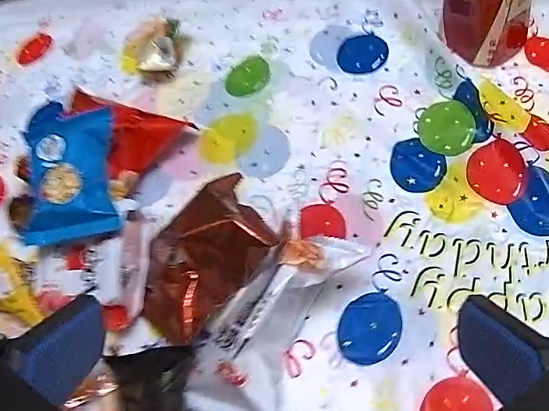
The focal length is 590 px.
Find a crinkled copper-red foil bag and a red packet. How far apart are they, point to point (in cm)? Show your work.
Crinkled copper-red foil bag: at (210, 252), depth ≈ 32.6 cm
Red packet: at (140, 131), depth ≈ 40.0 cm
Offset across the image ≈ 9.3 cm
Depth offset = 40.0 - 32.6 = 7.4 cm
Straight-line distance = sqrt(offset across the image^2 + depth offset^2) = sqrt(9.3^2 + 7.4^2) = 11.9 cm
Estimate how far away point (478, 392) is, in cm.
29.4
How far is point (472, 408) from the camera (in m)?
0.29
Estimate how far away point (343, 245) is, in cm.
32.3
